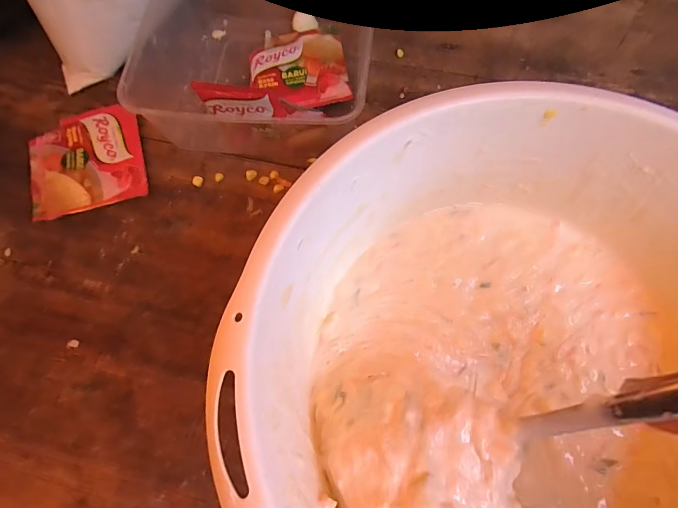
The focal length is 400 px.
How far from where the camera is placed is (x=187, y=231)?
0.903 ft

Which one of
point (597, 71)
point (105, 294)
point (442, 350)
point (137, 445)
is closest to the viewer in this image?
point (442, 350)

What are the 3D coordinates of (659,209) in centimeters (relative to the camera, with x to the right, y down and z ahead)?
(16.0, -2.2, 20.0)

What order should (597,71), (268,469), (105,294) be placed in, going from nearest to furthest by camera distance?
(268,469) < (105,294) < (597,71)

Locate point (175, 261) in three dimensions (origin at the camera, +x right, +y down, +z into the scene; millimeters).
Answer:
(-109, 5, 268)

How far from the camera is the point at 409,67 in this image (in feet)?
1.034

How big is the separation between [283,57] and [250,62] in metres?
0.027

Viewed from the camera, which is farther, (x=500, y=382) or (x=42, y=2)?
(x=42, y=2)

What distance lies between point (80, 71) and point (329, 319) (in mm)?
281

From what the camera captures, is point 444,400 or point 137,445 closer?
point 444,400

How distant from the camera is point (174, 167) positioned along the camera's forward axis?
0.292 metres

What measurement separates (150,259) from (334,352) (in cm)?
14.8

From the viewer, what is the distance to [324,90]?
296mm

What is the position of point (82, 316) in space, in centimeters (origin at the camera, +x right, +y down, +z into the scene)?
(-16.3, 4.0, 25.5)

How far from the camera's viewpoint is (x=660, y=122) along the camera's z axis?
0.178 metres

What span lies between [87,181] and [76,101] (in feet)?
0.262

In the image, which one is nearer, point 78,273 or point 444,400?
point 444,400

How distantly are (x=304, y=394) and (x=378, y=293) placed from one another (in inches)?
2.60

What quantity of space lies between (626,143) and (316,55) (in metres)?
0.218

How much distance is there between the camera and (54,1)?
0.279m

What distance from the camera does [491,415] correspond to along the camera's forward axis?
14.5 cm

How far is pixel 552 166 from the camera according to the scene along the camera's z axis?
212 millimetres

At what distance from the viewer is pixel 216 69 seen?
0.318 metres
